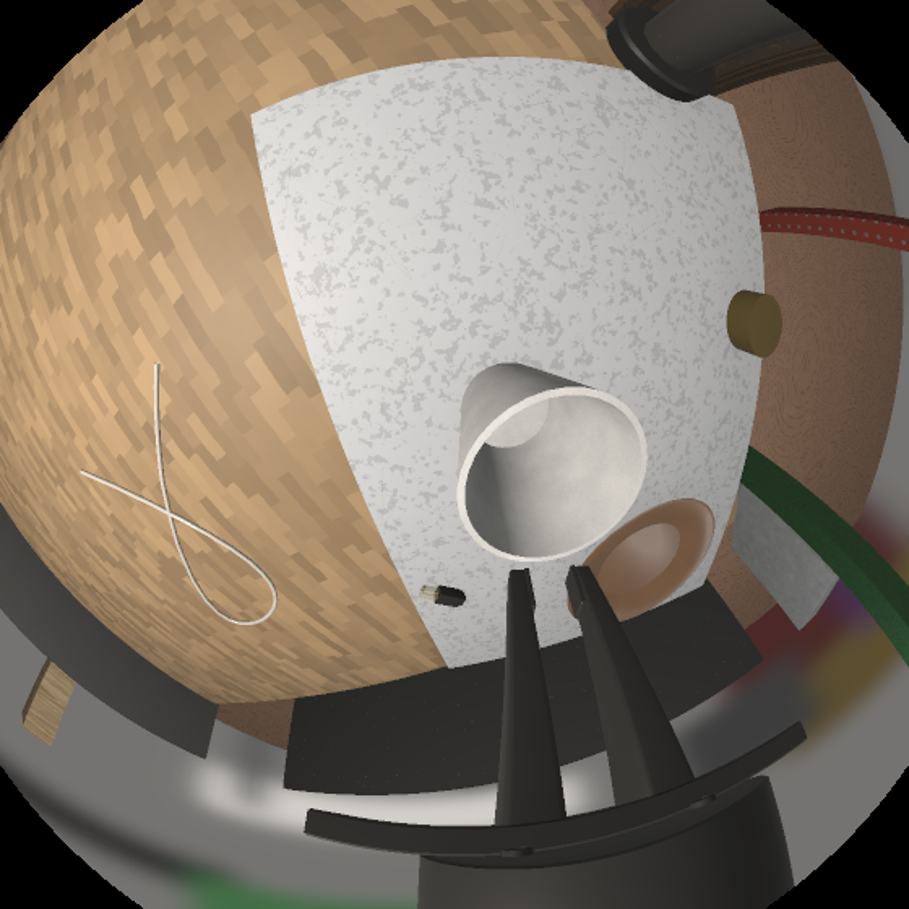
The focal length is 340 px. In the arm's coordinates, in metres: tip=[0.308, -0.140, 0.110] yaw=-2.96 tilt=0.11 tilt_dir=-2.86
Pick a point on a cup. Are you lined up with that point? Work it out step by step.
Cup: pixel (544, 463)
Where the gripper would land: (476, 411)
Offset right in the picture ≈ 0.038 m
Offset up in the picture ≈ -0.024 m
Picture right, in the arm's axes = (cos(yaw), sin(yaw)) = (cos(-2.96), sin(-2.96)) = (-0.984, -0.181)
Picture up, in the arm's axes = (-sin(yaw), cos(yaw)) = (0.181, -0.984)
Move = offset right × picture right + offset up × picture up = 0.038 × (-0.984, -0.181) + (-0.024) × (0.181, -0.984) = (-0.042, 0.017) m
Goal = tip + move = (0.308, -0.140) + (-0.042, 0.017) = (0.266, -0.123) m
Length of the move = √((-0.042)² + 0.017²) = 0.045 m
Lined up (within 0.02 m)? 0.045 ≥ 0.02, so no
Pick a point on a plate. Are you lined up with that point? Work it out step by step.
Plate: pixel (651, 555)
Where the gripper would land: (476, 411)
Offset right in the picture ≈ 0.193 m
Offset up in the picture ≈ -0.163 m
Picture right, in the arm's axes = (cos(yaw), sin(yaw)) = (cos(-2.96), sin(-2.96)) = (-0.984, -0.181)
Picture up, in the arm's axes = (-sin(yaw), cos(yaw)) = (0.181, -0.984)
Move = offset right × picture right + offset up × picture up = 0.193 × (-0.984, -0.181) + (-0.163) × (0.181, -0.984) = (-0.219, 0.125) m
Goal = tip + move = (0.308, -0.140) + (-0.219, 0.125) = (0.089, -0.015) m
Length of the move = √((-0.219)² + 0.125²) = 0.252 m
Lined up (within 0.02 m)? 0.252 ≥ 0.02, so no
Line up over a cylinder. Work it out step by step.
Cylinder: pixel (753, 323)
Where the gripper would land: (476, 411)
Offset right in the picture ≈ 0.213 m
Offset up in the picture ≈ 0.081 m
Picture right, in the arm's axes = (cos(yaw), sin(yaw)) = (cos(-2.96), sin(-2.96)) = (-0.984, -0.181)
Picture up, in the arm's axes = (-sin(yaw), cos(yaw)) = (0.181, -0.984)
Move = offset right × picture right + offset up × picture up = 0.213 × (-0.984, -0.181) + 0.081 × (0.181, -0.984) = (-0.195, -0.118) m
Goal = tip + move = (0.308, -0.140) + (-0.195, -0.118) = (0.113, -0.258) m
Length of the move = √((-0.195)² + (-0.118)²) = 0.228 m
Lined up already (within 0.02 m)? 0.228 ≥ 0.02, so no
